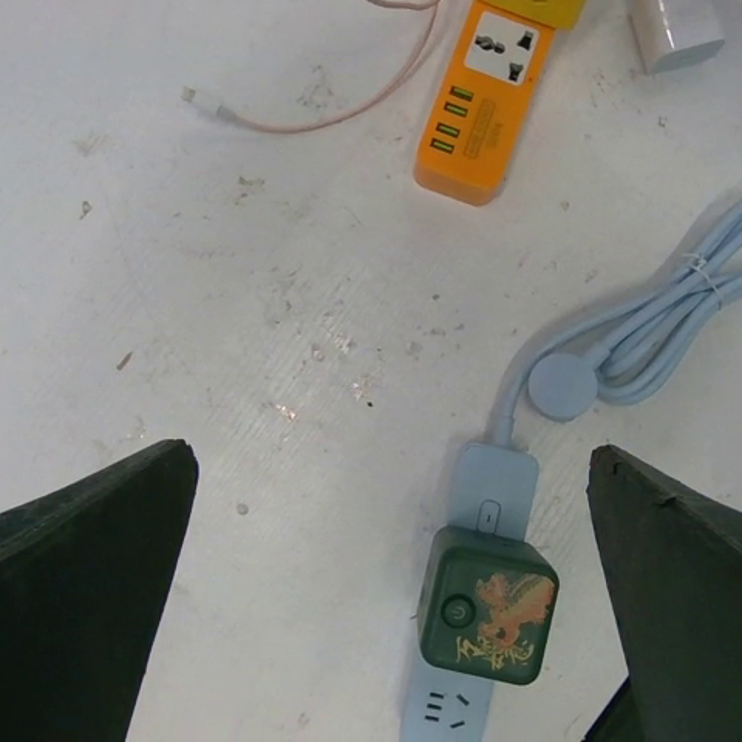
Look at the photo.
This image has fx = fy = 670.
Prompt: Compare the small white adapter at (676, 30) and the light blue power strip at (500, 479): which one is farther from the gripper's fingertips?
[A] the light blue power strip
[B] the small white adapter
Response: B

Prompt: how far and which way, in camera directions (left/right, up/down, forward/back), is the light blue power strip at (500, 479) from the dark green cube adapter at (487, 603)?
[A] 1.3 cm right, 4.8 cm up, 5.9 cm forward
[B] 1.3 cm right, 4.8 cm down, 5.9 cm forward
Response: A

